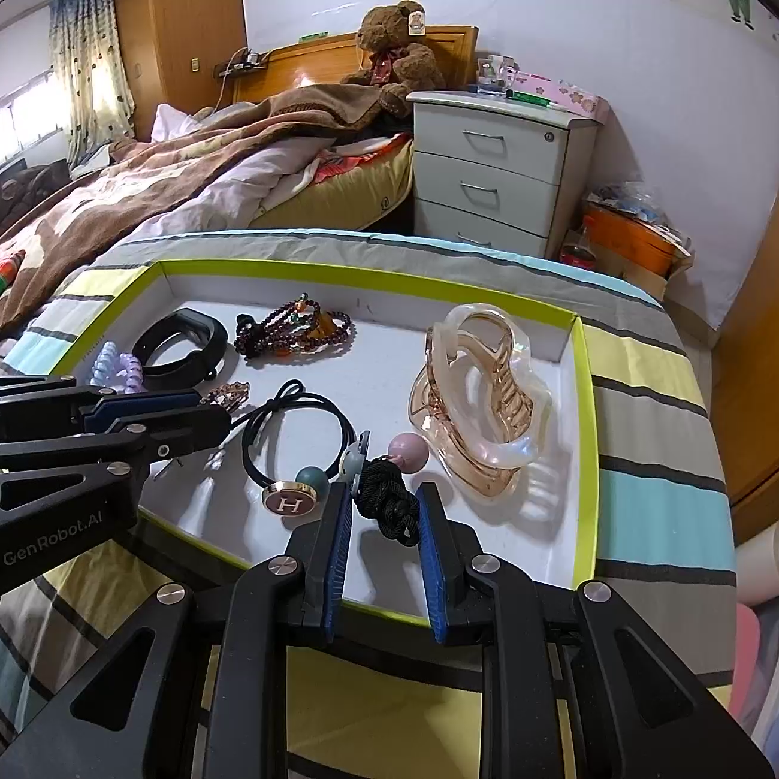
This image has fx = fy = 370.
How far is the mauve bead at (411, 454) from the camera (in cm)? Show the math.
Physical size ≈ 1.4 cm
Endpoints: (394, 437), (423, 466)
Apparent size = √((423 − 394)² + (466 − 437)²) = 41 px
Distance = focal length × physical size / apparent size = 370 × 1.4 / 41 = 12.6 cm
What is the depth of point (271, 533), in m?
0.133
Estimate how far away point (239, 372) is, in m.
0.184
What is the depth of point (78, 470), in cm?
7.4
